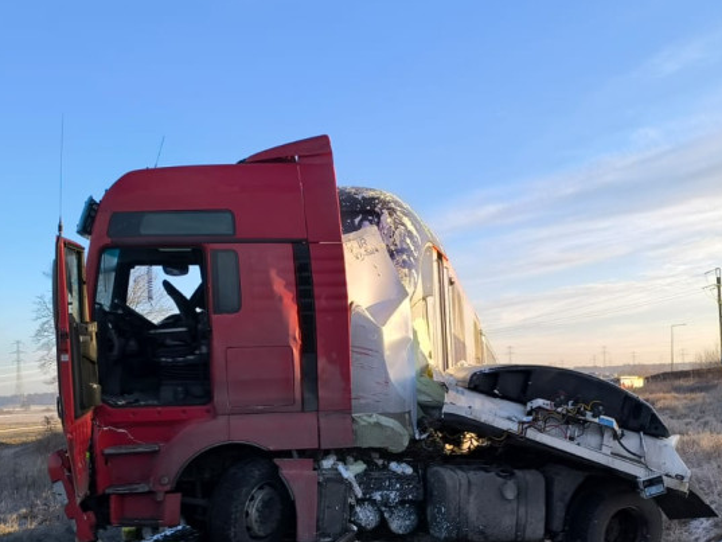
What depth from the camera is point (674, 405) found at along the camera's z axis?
1741 inches

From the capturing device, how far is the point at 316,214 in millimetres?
8044

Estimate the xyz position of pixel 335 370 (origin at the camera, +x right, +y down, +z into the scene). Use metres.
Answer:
(-0.24, 0.95, 7.80)

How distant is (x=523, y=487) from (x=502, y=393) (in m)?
1.03

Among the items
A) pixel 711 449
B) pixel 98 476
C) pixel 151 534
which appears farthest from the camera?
pixel 711 449

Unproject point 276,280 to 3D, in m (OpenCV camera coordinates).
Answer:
(-0.79, 0.10, 7.88)

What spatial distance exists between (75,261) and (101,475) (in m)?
1.94

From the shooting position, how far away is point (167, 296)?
8.67m

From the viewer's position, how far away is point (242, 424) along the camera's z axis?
7.67 meters

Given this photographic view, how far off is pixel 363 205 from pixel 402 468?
2862mm

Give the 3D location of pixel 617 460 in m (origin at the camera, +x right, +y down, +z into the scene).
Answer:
(2.54, 1.87, 7.89)

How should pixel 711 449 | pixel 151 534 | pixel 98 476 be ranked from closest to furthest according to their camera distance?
pixel 98 476 → pixel 151 534 → pixel 711 449

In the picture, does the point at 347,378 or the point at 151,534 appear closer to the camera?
the point at 347,378

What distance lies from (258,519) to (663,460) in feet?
13.4

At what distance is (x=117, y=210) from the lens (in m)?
8.07

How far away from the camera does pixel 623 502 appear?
799cm

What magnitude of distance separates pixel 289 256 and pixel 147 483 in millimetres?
2492

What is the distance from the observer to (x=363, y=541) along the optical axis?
26.2 feet

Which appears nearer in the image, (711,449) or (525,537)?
(525,537)

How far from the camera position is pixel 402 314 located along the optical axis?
27.8ft

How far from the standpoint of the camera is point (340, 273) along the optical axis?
7907 millimetres

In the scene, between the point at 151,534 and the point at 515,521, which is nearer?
the point at 515,521

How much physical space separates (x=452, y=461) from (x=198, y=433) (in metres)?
2.55
